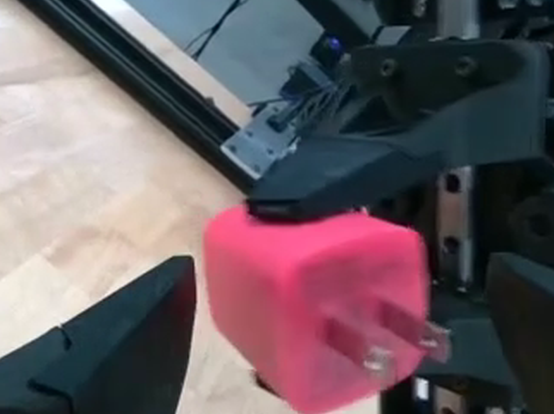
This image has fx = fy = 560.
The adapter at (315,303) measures 4.7 centimeters across.
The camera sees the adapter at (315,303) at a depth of 10.5 centimeters.
